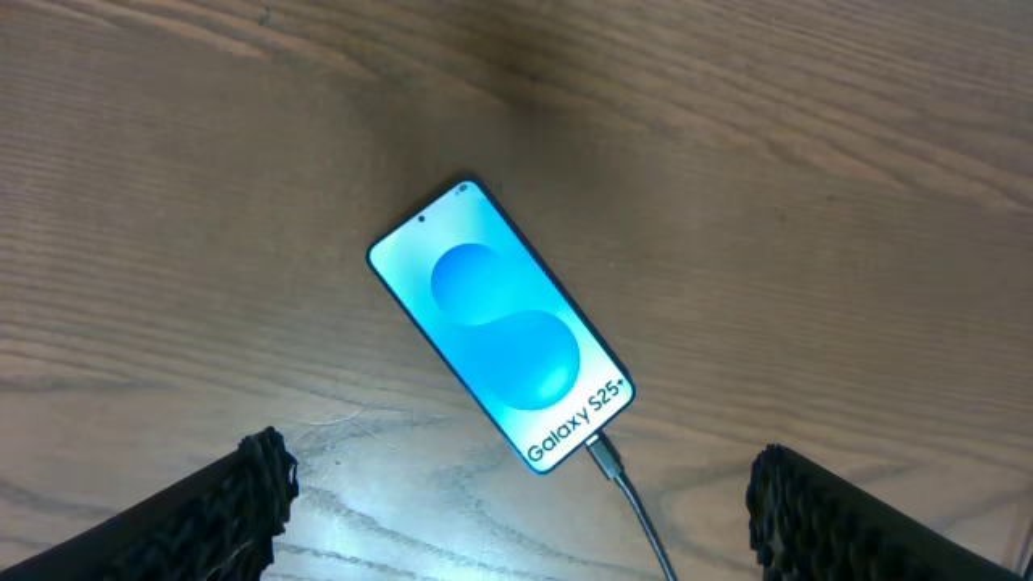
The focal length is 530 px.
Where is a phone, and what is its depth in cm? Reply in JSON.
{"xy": [460, 268], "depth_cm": 28.5}
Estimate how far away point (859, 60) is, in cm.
34.4
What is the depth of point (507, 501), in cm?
29.0
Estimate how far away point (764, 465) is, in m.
0.093
